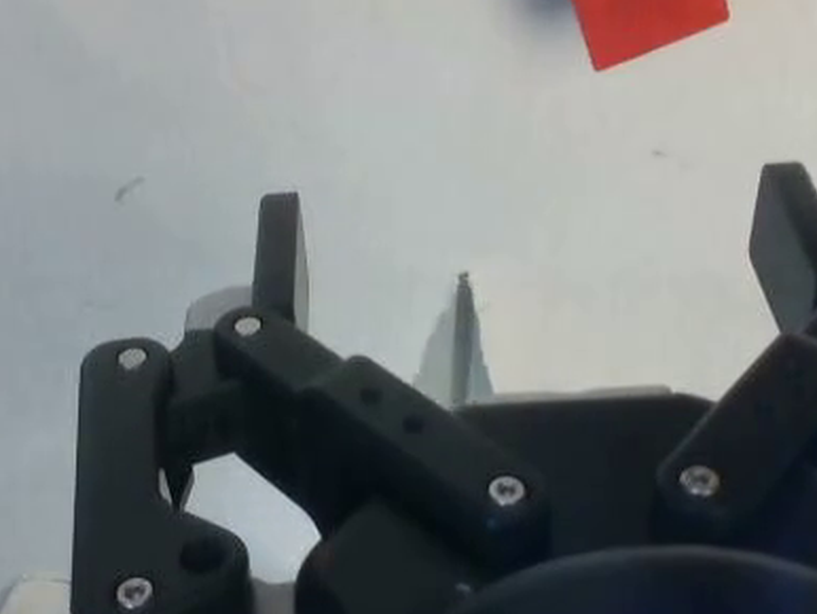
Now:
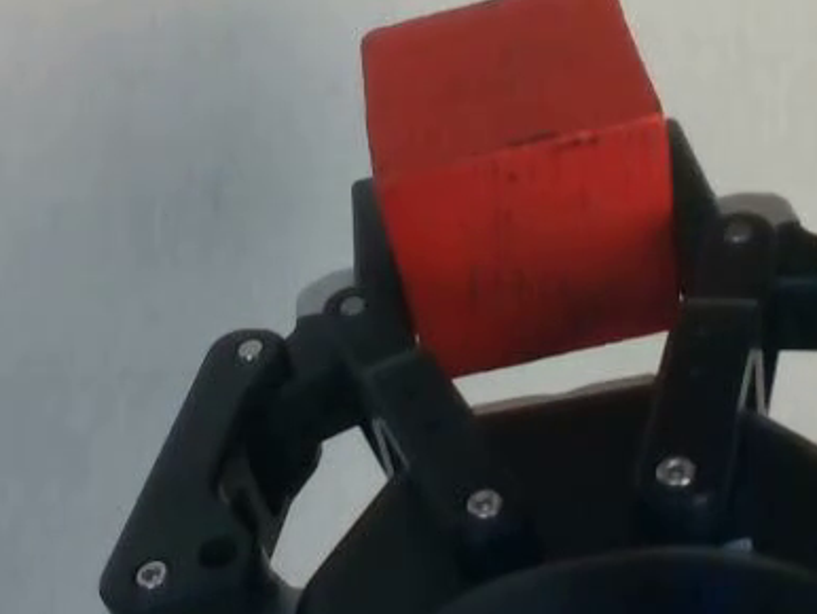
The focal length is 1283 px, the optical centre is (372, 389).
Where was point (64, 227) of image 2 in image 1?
out of view
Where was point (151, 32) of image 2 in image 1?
out of view
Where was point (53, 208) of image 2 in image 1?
out of view
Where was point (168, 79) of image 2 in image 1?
out of view
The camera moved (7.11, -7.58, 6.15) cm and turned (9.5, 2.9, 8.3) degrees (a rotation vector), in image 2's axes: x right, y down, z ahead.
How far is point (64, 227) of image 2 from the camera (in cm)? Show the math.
Match in image 1: out of view, so can't triangulate
Depth by eye: about 40.2 cm
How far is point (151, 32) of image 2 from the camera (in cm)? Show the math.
Match in image 1: out of view, so can't triangulate
Depth by eye: about 37.0 cm
